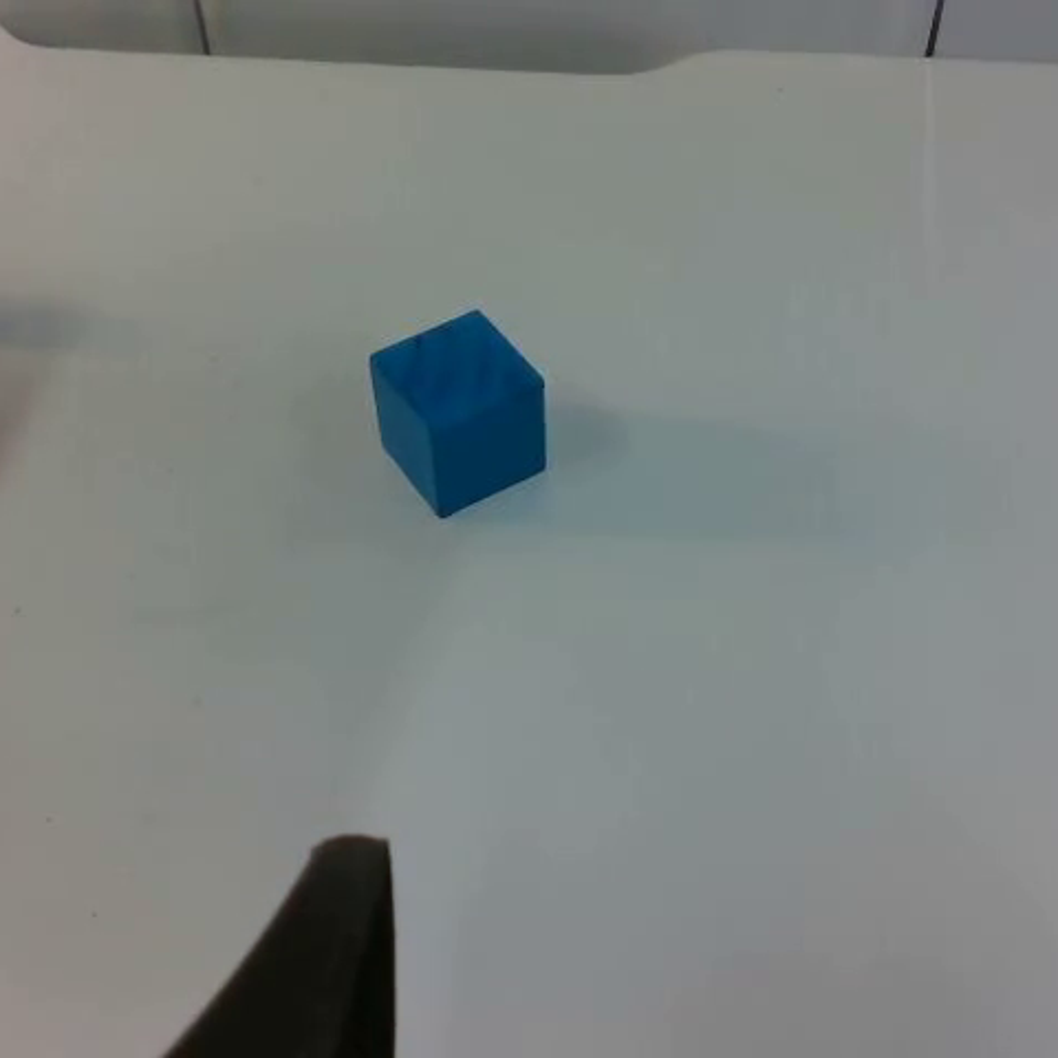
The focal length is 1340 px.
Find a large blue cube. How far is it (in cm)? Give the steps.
Position in the image: (459, 397)
Edge pixels: (425, 332), (499, 490)
Size in the image = √((499 − 425)² + (490 − 332)²) = 174 px
Actual size ≈ 6.6 cm
Distance = focal length × actual size ÷ size in the image = 1340 × 6.6 ÷ 174 = 50.8 cm
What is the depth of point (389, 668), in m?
0.467
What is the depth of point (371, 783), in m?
0.437
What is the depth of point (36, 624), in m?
0.489
